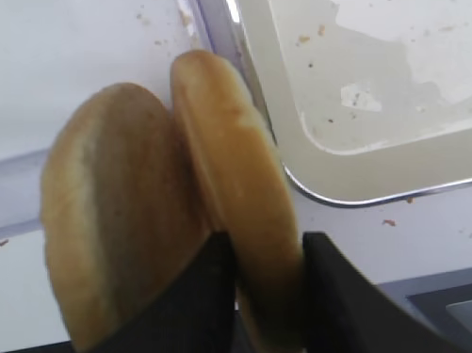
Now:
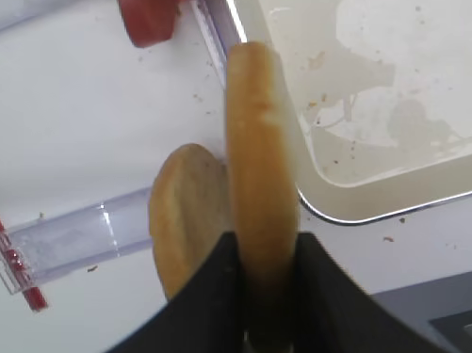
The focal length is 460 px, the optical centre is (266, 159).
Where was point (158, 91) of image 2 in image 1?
[85, 6]
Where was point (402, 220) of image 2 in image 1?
[409, 201]
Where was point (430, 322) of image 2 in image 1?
[408, 298]
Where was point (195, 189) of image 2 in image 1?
[124, 152]
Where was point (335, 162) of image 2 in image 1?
[330, 121]
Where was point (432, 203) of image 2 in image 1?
[458, 183]
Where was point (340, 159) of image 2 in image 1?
[336, 117]
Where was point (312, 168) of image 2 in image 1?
[298, 127]
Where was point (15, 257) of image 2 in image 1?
out of view
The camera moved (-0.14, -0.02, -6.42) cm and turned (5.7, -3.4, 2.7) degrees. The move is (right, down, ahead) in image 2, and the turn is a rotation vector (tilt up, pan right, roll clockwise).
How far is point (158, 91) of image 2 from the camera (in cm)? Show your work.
Match in image 1: (85, 6)
Lens distortion: small
With the camera's turn undone = (85, 6) rotated by (-5.7, 3.4, -2.7) degrees = (115, 66)
Disparity in x = 115 − 158 = -43 px
Pixels from centre = 115 − 266 = -151 px
Depth = (focal length × move right − pixels from centre × move ahead) / disparity = (460 × (-0.14) − (-151) × (-6.42)) / (-43) = (-64.4 − 969.42) / (-43) = -1033.82 / (-43) = 24.0 cm
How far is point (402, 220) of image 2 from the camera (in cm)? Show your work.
Match in image 1: (409, 201)
Lens distortion: small
With the camera's turn undone = (409, 201) rotated by (-5.7, 3.4, -2.7) degrees = (445, 241)
Disparity in x = 445 − 402 = 43 px
Pixels from centre = 445 − 266 = 179 px
Depth = (focal length × move right − pixels from centre × move ahead) / disparity = (460 × (-0.14) − 179 × (-6.42)) / 43 = (-64.4 − (-1149.18)) / 43 = 1084.78 / 43 = 25.2 cm
